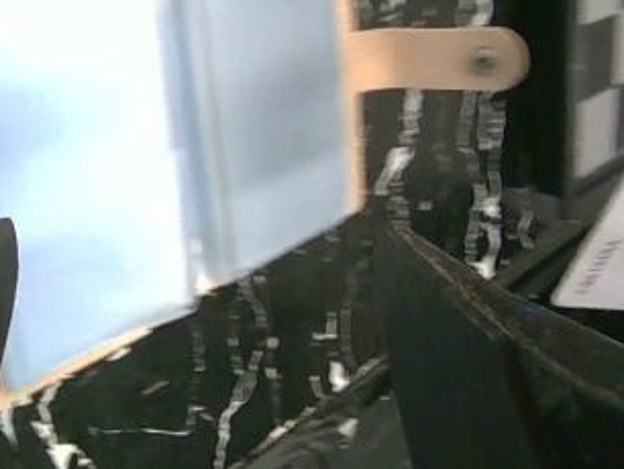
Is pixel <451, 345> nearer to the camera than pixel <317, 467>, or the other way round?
Pixel <451, 345>.

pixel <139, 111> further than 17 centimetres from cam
Yes.

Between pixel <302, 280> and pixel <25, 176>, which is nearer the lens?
Pixel <25, 176>.

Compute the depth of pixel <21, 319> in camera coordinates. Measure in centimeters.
19.2 centimetres.

